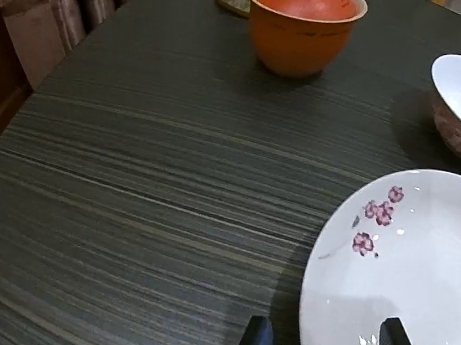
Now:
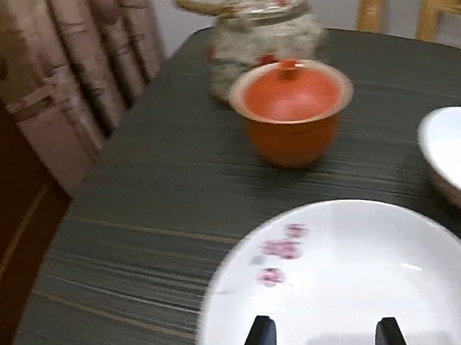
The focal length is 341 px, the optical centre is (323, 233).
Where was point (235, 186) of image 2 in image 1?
[224, 83]
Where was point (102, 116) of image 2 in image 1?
[90, 20]
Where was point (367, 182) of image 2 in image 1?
[363, 106]
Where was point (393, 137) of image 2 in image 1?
[395, 73]
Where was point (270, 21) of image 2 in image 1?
out of view
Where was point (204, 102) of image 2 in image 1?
[206, 5]
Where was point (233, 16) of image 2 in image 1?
out of view
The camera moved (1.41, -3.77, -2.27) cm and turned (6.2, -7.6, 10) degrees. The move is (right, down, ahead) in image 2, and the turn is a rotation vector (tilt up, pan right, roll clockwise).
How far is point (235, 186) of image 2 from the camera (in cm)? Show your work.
Match in image 1: (224, 83)
Lens distortion: too large to triangulate
Estimated depth ≈ 28.1 cm
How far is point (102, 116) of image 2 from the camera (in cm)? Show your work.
Match in image 1: (90, 20)
Lens distortion: too large to triangulate
Estimated depth ≈ 62.6 cm
